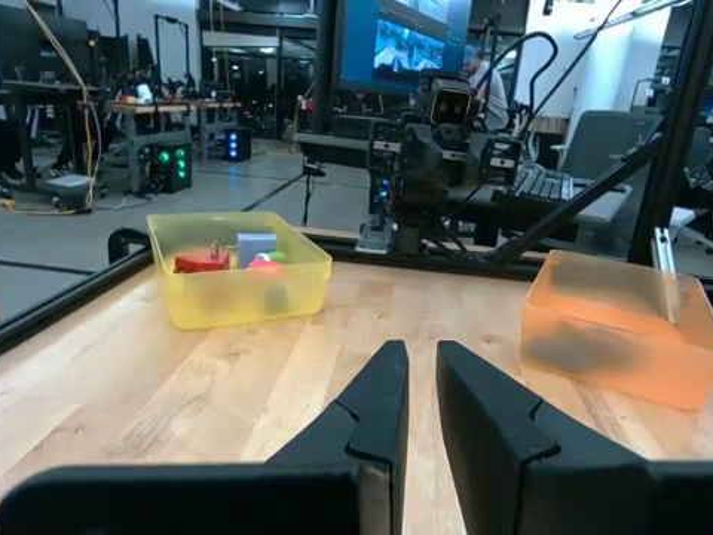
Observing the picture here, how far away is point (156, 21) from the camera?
461.7 centimetres

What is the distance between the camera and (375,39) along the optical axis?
1151 mm

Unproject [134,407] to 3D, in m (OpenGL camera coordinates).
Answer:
(-0.178, -0.113, -0.391)

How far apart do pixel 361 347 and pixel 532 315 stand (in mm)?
179

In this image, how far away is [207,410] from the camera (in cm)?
39.3

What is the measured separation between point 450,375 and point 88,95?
15.320 feet

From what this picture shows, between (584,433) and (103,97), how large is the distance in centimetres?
473.2

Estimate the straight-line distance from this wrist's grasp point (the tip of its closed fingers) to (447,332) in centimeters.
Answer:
45.7

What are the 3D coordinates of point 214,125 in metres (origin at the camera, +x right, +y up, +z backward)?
(-1.564, 1.568, -5.399)

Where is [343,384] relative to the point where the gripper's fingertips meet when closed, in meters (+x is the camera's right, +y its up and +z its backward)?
(-0.026, -0.087, -0.332)

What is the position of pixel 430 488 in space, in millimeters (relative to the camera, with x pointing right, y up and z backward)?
(51, -152, -327)

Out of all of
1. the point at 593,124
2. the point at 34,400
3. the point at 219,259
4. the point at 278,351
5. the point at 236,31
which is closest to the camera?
the point at 34,400

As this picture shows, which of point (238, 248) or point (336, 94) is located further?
point (336, 94)

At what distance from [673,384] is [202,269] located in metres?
0.496

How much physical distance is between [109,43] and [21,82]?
820 millimetres

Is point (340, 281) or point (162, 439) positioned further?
point (340, 281)

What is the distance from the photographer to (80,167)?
422.0 centimetres

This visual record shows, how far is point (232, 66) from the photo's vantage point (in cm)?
517.7

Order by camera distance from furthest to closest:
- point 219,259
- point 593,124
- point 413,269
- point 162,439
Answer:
point 593,124 > point 413,269 > point 219,259 > point 162,439

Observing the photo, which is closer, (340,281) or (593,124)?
(340,281)

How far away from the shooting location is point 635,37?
4277 millimetres

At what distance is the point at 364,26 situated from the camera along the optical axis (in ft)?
3.672

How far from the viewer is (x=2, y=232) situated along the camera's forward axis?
3.281 meters

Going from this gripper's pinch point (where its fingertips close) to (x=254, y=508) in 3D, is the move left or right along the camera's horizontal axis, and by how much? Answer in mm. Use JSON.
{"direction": "left", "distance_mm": 22}

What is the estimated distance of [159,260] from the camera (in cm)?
54.3

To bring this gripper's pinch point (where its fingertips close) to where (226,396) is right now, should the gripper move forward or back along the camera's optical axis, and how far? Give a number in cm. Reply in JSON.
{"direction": "forward", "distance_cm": 30.5}

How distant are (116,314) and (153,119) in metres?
4.690
